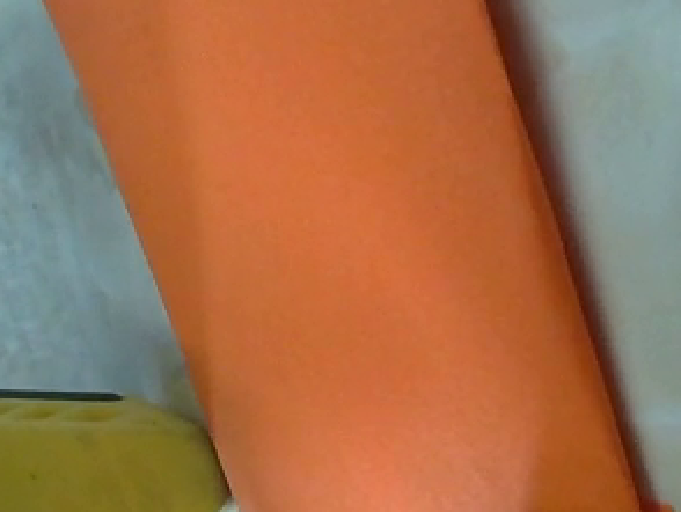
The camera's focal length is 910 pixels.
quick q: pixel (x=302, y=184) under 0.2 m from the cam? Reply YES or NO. YES.
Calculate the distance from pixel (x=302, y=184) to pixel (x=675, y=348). About 0.050 m.
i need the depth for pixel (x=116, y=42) About 0.142 m.
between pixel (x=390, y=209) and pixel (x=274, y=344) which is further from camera Pixel (x=274, y=344).
